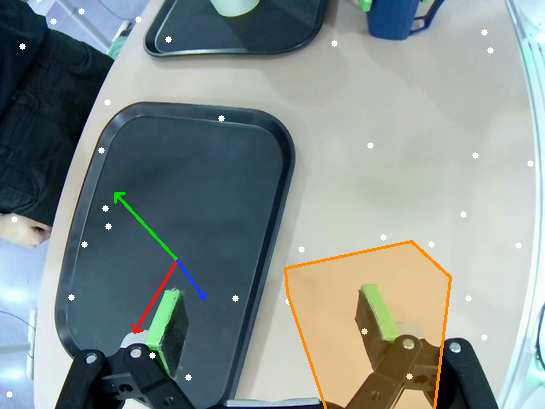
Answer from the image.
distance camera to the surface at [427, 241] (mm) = 269
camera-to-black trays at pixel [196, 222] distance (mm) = 318
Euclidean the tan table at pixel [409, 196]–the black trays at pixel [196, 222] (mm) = 219
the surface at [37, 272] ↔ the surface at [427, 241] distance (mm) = 2000
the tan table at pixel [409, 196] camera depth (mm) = 282
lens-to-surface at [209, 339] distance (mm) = 289
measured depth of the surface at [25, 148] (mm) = 371
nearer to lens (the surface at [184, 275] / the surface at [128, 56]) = surface at [184, 275]
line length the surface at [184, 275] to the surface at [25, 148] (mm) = 348
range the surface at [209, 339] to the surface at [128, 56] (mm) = 426
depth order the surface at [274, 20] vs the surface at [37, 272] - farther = surface at [37, 272]
